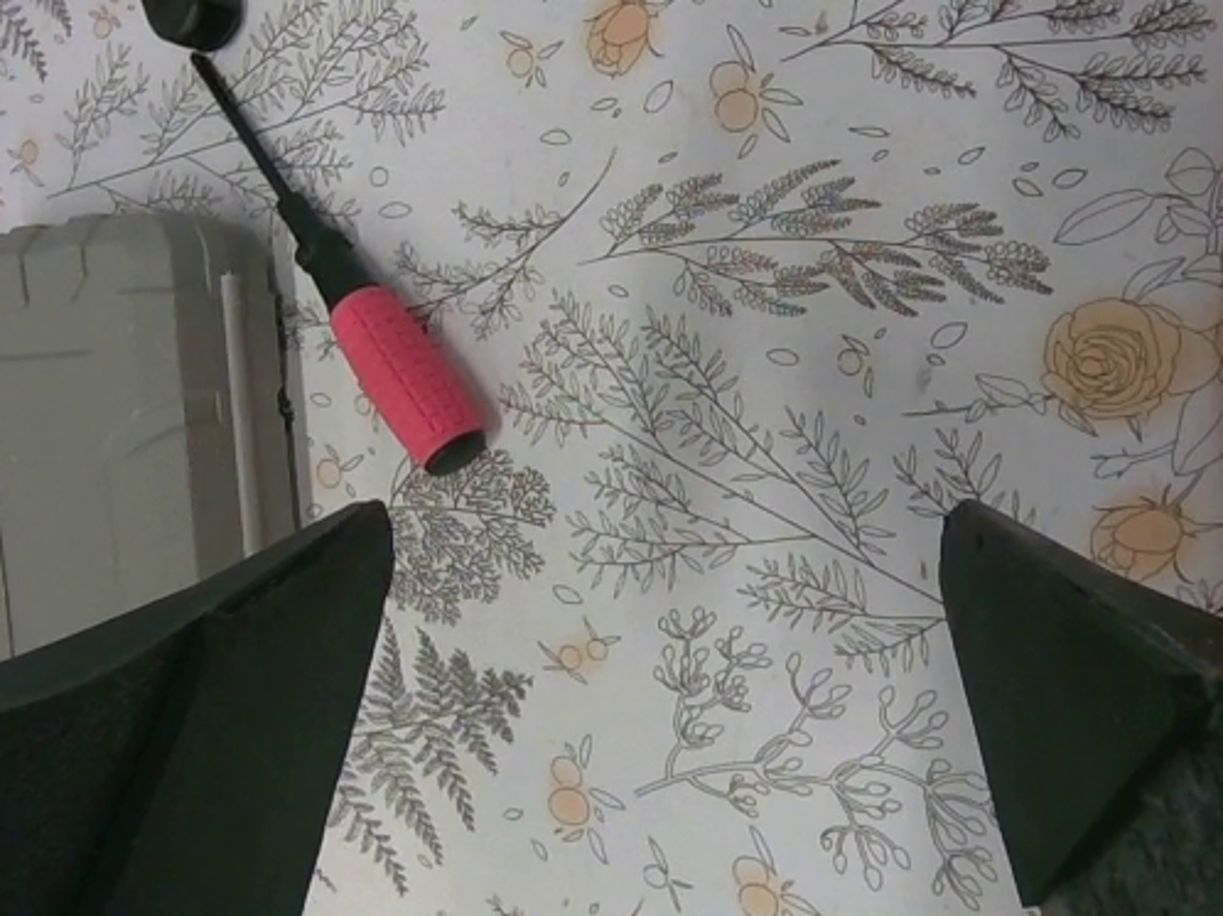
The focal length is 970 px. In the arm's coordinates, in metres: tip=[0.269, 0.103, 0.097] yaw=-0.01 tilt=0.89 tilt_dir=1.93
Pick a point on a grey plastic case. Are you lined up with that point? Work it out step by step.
Grey plastic case: pixel (94, 354)
Spot straight below the gripper: (820, 458)
Gap right in the image ≈ -0.191 m
Gap up in the image ≈ 0.025 m
Image right, in the arm's axes = (cos(yaw), sin(yaw)) = (cos(-0.01), sin(-0.01)) = (1.000, -0.010)
Image up, in the arm's axes = (-sin(yaw), cos(yaw)) = (0.010, 1.000)
Move = gap right × image right + gap up × image up = -0.191 × (1.000, -0.010) + 0.025 × (0.010, 1.000) = (-0.191, 0.027) m
Target = tip + move = (0.269, 0.103) + (-0.191, 0.027) = (0.078, 0.130) m
Length of the move = √((-0.191)² + 0.027²) = 0.193 m
Lined up (within 0.02 m)? 0.193 ≥ 0.02, so no
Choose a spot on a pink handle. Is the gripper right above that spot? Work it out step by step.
Pink handle: pixel (403, 374)
Spot straight below the gripper: (820, 458)
Gap right in the image ≈ -0.107 m
Gap up in the image ≈ 0.020 m
Image right, in the arm's axes = (cos(yaw), sin(yaw)) = (cos(-0.01), sin(-0.01)) = (1.000, -0.010)
Image up, in the arm's axes = (-sin(yaw), cos(yaw)) = (0.010, 1.000)
Move = gap right × image right + gap up × image up = -0.107 × (1.000, -0.010) + 0.020 × (0.010, 1.000) = (-0.107, 0.021) m
Target = tip + move = (0.269, 0.103) + (-0.107, 0.021) = (0.162, 0.124) m
Length of the move = √((-0.107)² + 0.021²) = 0.109 m
Lined up (within 0.02 m)? 0.109 ≥ 0.02, so no
